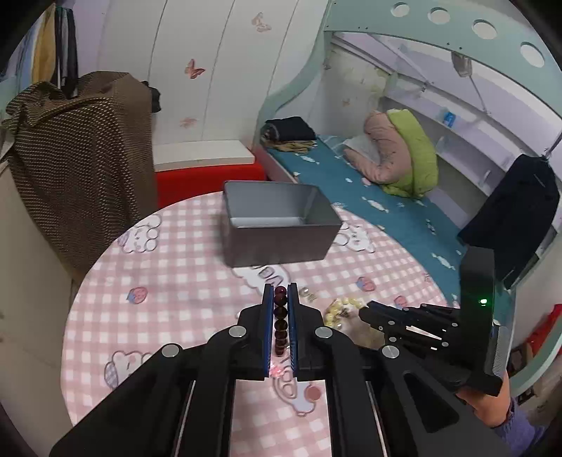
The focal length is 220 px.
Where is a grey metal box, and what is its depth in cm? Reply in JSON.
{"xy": [262, 207], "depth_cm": 33.3}
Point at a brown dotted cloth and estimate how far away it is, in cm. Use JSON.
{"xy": [112, 189], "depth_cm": 51.3}
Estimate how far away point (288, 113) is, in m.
1.449
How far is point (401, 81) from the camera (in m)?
1.442
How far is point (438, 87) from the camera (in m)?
1.140
